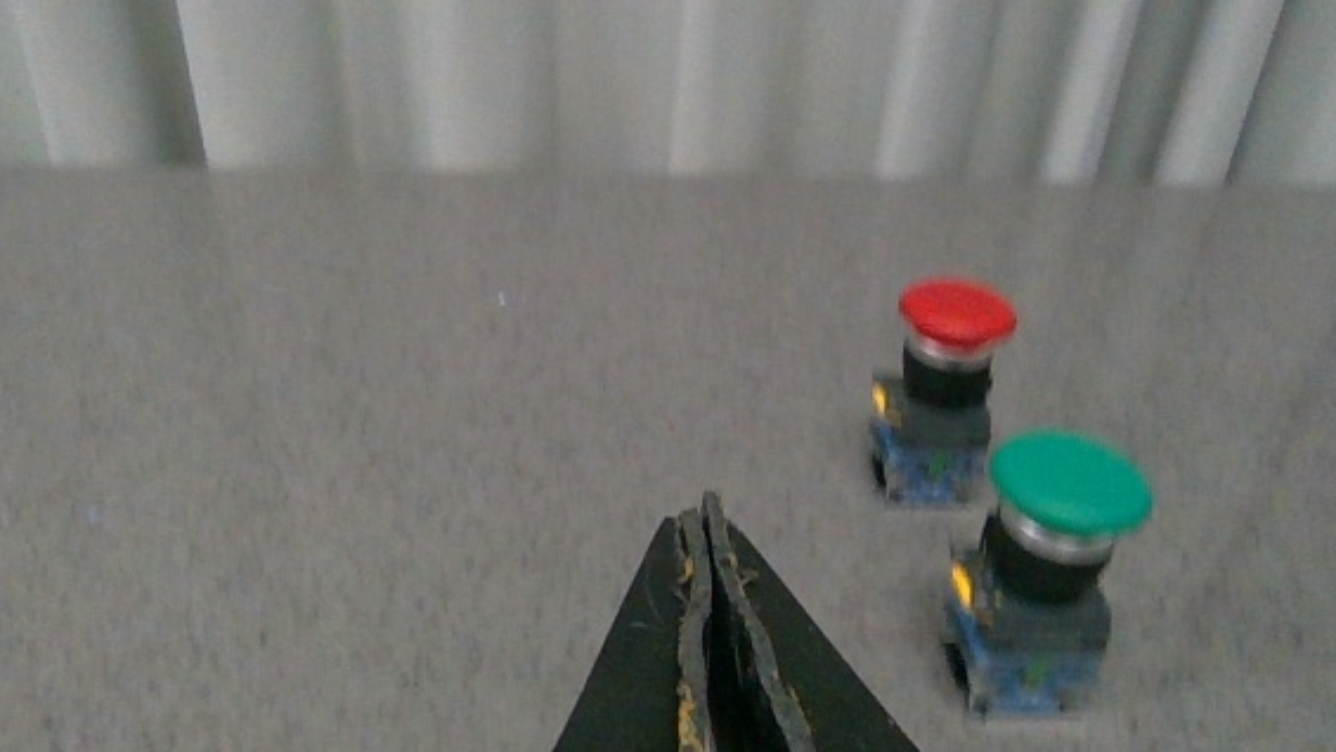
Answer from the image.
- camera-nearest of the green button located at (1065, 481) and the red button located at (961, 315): green button
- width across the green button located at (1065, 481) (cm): 3.5
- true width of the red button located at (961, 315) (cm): 3.6
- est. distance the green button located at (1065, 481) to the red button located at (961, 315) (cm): 8.7
